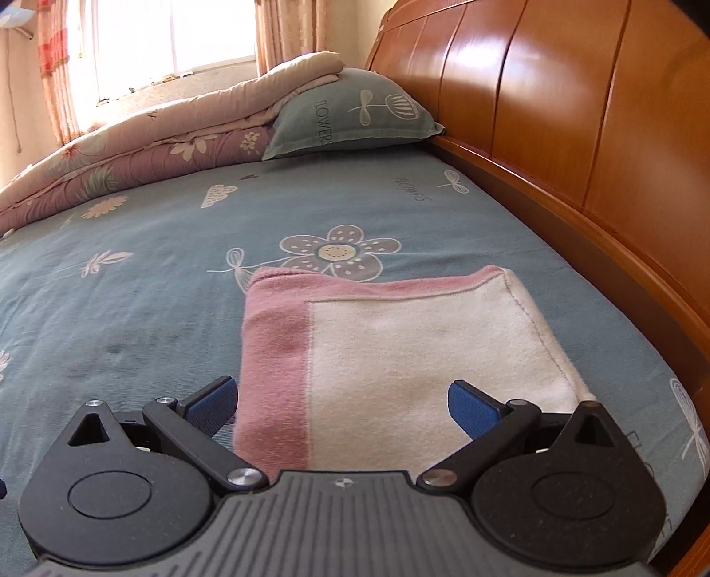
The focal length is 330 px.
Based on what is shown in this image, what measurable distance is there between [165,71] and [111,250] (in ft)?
7.60

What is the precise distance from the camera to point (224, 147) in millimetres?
812

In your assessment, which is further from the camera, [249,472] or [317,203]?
[317,203]

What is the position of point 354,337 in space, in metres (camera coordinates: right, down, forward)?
(0.008, 0.021, 0.231)

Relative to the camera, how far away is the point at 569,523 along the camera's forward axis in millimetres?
37

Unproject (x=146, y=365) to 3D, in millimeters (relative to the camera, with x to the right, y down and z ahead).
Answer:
(-197, 59, 286)

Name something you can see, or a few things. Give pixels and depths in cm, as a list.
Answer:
- folded quilt (133, 151): 78.4 cm
- bed (155, 275): 41.6 cm
- pillow (350, 113): 70.7 cm
- headboard (577, 111): 31.8 cm

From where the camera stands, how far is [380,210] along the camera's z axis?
0.52m

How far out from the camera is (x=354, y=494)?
0.173ft

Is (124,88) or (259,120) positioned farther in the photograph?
(124,88)

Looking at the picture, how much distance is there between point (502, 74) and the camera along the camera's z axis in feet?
1.49

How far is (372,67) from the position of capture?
1.23 m

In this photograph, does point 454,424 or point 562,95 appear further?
point 562,95

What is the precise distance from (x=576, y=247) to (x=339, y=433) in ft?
1.33

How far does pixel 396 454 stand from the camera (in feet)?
0.55

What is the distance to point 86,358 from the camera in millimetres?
292

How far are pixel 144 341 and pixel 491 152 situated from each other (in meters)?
0.66

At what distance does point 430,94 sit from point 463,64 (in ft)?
0.60
